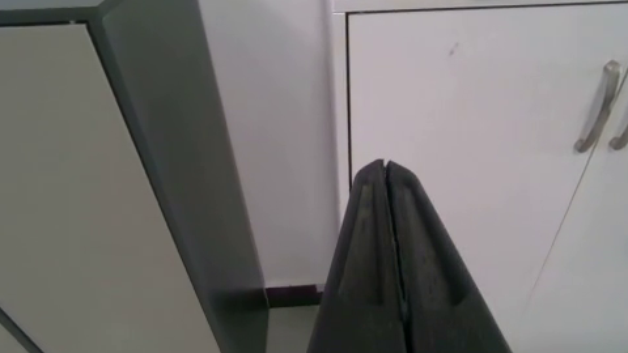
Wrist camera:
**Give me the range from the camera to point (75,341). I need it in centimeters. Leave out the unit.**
49.6

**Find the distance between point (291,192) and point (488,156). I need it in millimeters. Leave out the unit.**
366

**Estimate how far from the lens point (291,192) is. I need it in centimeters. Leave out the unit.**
66.7

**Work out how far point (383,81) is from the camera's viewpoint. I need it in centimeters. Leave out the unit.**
31.4

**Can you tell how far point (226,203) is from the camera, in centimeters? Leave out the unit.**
57.6

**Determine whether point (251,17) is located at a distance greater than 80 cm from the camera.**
no

